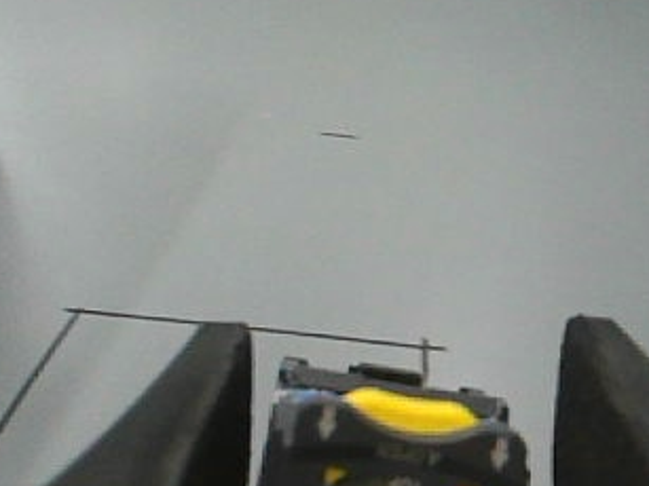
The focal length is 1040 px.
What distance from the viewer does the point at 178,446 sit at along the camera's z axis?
3.62 inches

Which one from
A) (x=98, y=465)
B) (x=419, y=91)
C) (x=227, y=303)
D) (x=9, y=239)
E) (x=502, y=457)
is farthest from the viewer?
(x=419, y=91)

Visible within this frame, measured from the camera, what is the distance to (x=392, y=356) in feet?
5.626

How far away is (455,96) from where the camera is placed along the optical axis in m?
2.592

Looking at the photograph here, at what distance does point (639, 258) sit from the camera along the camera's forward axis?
1971mm

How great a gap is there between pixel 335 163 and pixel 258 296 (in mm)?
508

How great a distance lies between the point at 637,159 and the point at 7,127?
142.9cm

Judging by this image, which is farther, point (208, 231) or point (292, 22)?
point (292, 22)

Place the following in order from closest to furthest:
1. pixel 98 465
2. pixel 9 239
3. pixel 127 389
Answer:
pixel 98 465
pixel 127 389
pixel 9 239

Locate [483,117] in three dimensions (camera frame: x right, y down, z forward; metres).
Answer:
(0.381, -0.302, 2.488)

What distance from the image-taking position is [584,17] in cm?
305.5

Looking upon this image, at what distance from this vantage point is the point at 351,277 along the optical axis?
1.921m

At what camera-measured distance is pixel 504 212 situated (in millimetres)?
2112

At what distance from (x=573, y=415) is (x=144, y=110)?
8.119 feet

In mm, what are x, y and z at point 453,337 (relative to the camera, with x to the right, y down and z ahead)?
(216, 158, 1770)

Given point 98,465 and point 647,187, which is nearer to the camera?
point 98,465

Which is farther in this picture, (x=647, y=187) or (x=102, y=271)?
(x=647, y=187)

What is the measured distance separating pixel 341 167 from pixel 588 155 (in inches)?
22.17

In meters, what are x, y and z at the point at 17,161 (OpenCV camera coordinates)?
(-0.655, -0.178, 2.300)

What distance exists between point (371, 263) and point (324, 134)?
0.544 m

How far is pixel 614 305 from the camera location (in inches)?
72.55

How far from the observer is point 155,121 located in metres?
2.466

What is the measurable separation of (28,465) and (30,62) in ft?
4.896
